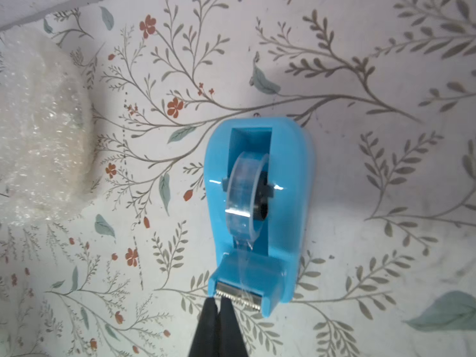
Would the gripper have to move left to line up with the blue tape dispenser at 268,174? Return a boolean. False
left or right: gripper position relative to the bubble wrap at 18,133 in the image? Right.
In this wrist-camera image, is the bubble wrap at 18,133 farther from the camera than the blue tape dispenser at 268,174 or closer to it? Farther.
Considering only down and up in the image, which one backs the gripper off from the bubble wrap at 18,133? Down.
